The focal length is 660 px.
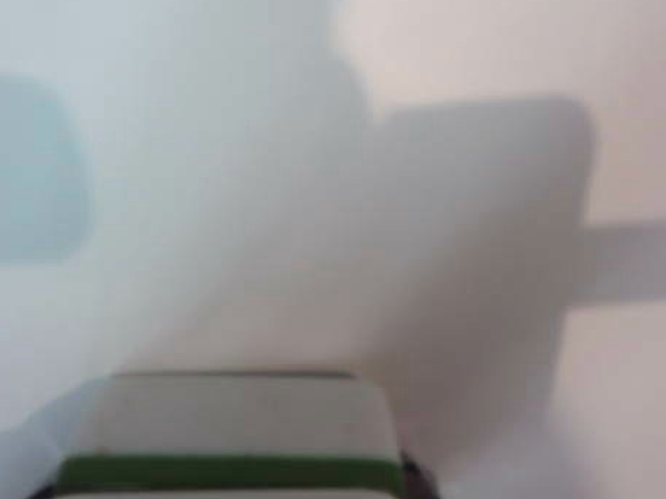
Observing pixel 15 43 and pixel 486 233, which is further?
pixel 486 233

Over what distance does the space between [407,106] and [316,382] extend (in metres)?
0.04

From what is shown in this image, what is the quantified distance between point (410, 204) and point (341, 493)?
4.1 centimetres

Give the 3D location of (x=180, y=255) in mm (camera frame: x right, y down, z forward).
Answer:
(-22, 1, 96)

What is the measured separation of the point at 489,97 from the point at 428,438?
60 millimetres

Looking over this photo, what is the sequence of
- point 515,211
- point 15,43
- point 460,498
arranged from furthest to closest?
point 460,498
point 515,211
point 15,43

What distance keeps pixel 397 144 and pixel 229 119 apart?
0.078 ft

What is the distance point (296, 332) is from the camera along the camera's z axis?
105 mm

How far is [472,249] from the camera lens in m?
0.10

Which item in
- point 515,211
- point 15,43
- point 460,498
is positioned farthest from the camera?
point 460,498

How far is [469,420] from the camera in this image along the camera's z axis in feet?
0.39

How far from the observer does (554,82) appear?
93 millimetres

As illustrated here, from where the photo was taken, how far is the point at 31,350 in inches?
3.92

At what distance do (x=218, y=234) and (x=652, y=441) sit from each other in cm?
8.9

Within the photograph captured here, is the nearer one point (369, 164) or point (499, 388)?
point (369, 164)

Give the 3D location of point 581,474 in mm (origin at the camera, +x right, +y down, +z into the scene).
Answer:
(46, 41, 128)

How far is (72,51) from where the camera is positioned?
0.08m

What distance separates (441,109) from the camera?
0.09 m

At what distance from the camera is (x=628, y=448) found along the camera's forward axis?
126mm

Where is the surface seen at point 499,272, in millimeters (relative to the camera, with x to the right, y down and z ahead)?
(26, 4, 106)

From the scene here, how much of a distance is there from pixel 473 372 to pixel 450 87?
1.93 inches

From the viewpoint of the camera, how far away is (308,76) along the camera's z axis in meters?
0.09
